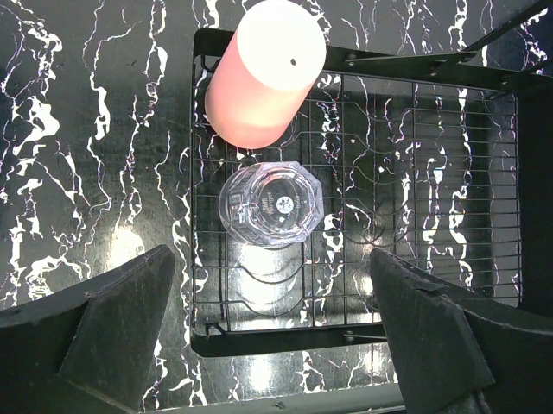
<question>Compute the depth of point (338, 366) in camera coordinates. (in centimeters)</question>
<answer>approximately 38.4 cm</answer>
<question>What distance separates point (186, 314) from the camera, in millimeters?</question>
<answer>approximately 347 mm</answer>
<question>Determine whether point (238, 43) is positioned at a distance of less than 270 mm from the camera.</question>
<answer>yes</answer>
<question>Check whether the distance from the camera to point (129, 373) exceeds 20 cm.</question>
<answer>no</answer>
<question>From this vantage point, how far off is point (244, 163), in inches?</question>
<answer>approximately 14.3 in</answer>
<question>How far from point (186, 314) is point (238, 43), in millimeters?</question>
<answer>approximately 262 mm</answer>
